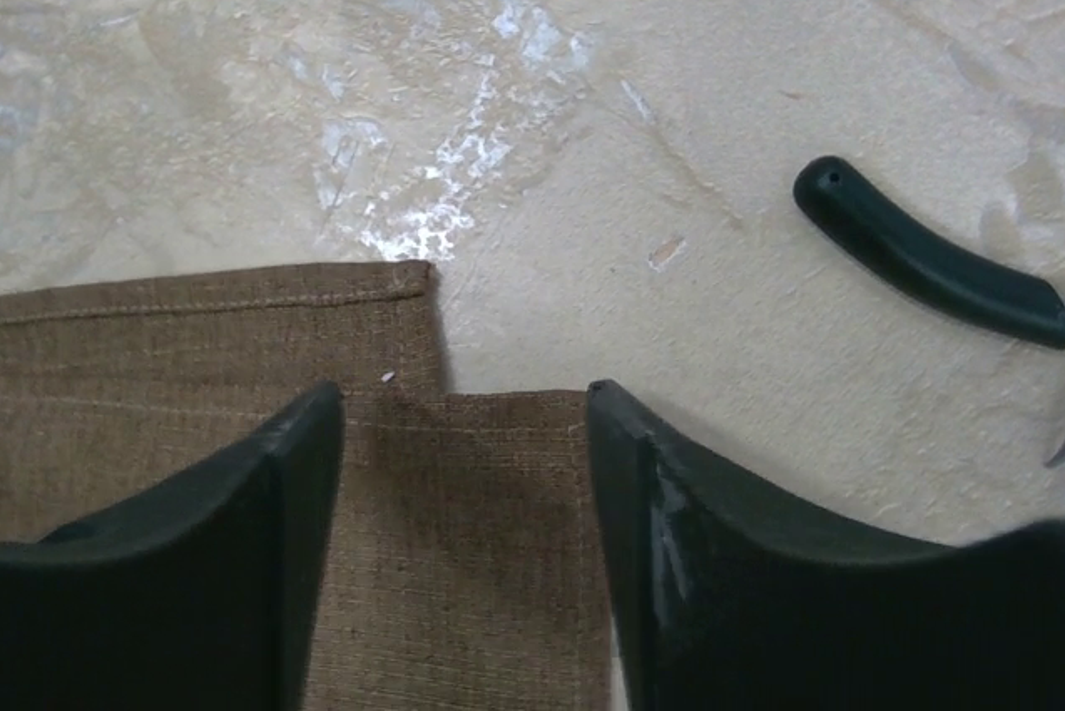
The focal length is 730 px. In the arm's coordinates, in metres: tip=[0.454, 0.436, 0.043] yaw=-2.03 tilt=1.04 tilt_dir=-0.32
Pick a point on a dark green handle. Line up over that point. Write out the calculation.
Dark green handle: at (1002, 300)
Spot straight below the gripper: (487, 397)
Gap right in the picture: about 0.106 m
Gap up in the picture: about 0.019 m
Picture right, in the arm's axes = (cos(yaw), sin(yaw)) = (cos(-2.03), sin(-2.03)) = (-0.443, -0.896)
Picture up, in the arm's axes = (-sin(yaw), cos(yaw)) = (0.896, -0.443)
Move = gap right * picture right + gap up * picture up = 0.106 * (-0.443, -0.896) + 0.019 * (0.896, -0.443) = (-0.030, -0.103) m
Target = tip + move = (0.454, 0.436) + (-0.030, -0.103) = (0.424, 0.333) m
Distance to move = sqrt((-0.030)^2 + (-0.103)^2) = 0.107 m
Lined up before moving (within 0.02 m)? 0.107 >= 0.02, so no
